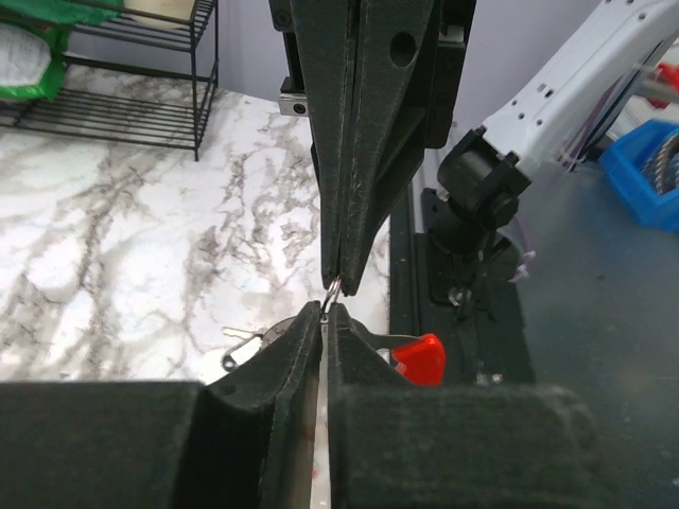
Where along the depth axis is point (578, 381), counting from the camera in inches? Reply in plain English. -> Estimated at 17.4 in.
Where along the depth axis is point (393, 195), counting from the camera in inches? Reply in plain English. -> Estimated at 6.6 in.
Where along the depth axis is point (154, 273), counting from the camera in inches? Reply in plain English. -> Estimated at 16.4 in.
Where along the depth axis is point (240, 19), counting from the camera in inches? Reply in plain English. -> Estimated at 25.0 in.
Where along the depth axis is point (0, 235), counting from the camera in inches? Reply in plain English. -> Estimated at 15.9 in.
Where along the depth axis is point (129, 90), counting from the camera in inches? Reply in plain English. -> Estimated at 23.8 in.
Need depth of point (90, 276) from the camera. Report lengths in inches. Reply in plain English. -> I'd estimate 15.7 in.
